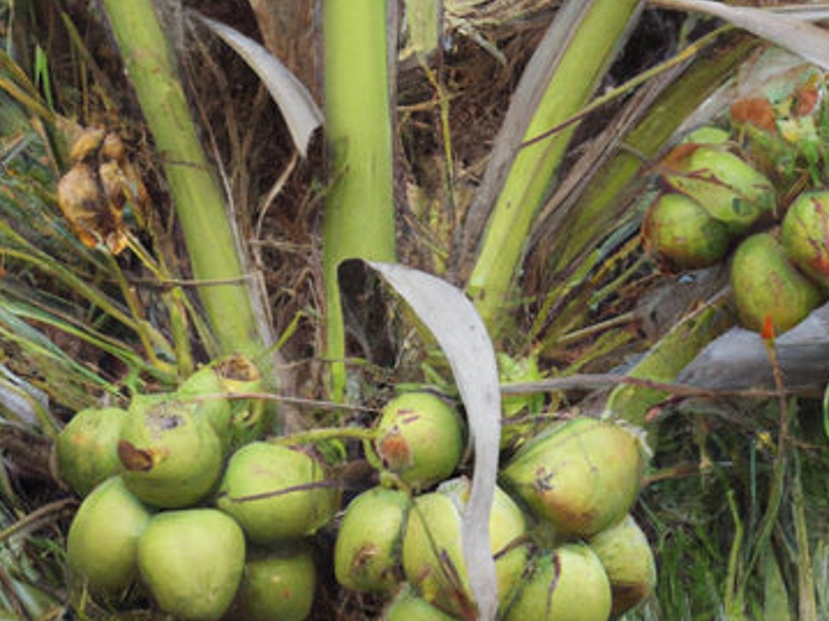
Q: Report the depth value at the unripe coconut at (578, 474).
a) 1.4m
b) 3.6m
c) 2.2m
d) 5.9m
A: b)
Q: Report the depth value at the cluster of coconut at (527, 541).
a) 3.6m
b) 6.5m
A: a)
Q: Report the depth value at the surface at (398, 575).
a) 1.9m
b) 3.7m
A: b)
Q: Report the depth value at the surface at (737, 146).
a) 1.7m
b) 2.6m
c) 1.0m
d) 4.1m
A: d)
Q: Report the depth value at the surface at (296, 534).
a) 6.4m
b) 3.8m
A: b)
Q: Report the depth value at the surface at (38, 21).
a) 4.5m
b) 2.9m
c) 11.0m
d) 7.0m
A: a)
